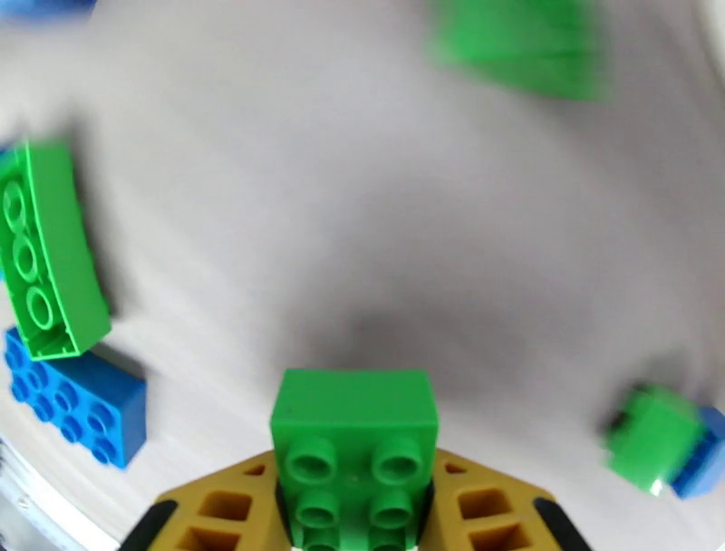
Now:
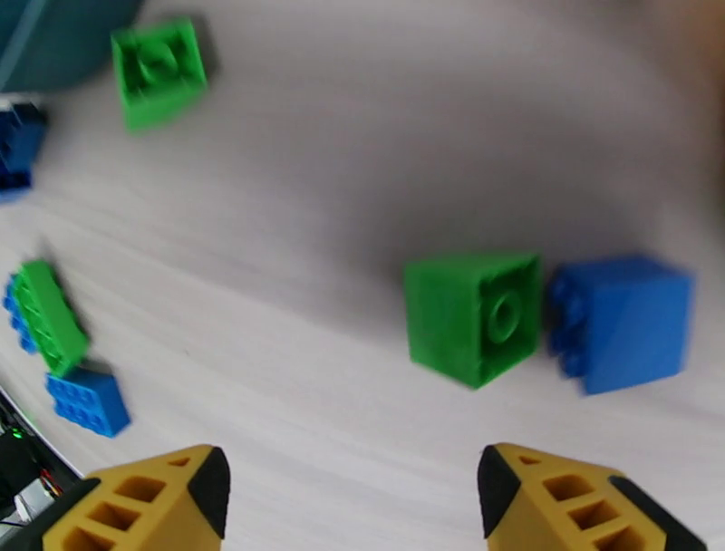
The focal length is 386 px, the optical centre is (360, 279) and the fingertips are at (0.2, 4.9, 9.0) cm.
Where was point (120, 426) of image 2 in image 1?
[135, 451]
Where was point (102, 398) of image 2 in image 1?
[124, 417]
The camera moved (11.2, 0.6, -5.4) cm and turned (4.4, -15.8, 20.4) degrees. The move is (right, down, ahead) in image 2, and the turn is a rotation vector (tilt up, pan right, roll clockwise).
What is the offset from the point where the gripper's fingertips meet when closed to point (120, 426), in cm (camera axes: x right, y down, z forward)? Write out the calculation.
Same point in image 1: (135, 451)
Lens distortion: too large to triangulate
Estimated depth ≈ 16.9 cm
Right of the camera ≈ -13.4 cm
Down from the camera ≈ 8.2 cm
From the fingertips = (right, down, depth) - fingertips = (-13.4, 8.2, 16.9) - (0.2, 4.9, 9.0) = (-13.6, 3.3, 7.9) cm
Between the fingers? no
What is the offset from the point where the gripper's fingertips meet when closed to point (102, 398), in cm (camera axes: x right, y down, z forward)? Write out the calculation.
Same point in image 1: (124, 417)
Lens distortion: too large to triangulate
Estimated depth ≈ 16.0 cm
Right of the camera ≈ -13.7 cm
Down from the camera ≈ 6.3 cm
From the fingertips = (right, down, depth) - fingertips = (-13.7, 6.3, 16.0) - (0.2, 4.9, 9.0) = (-13.9, 1.4, 7.0) cm
Between the fingers? no
